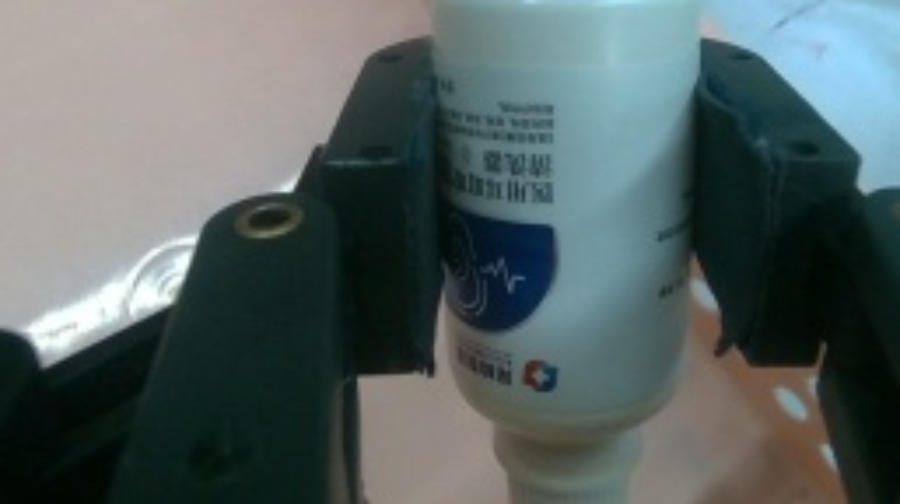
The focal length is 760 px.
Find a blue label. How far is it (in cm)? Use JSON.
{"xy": [499, 253], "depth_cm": 9.3}
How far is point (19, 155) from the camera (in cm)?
19.3
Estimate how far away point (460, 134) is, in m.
0.09
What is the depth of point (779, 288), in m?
0.08
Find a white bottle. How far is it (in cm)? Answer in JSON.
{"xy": [565, 54], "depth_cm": 8.6}
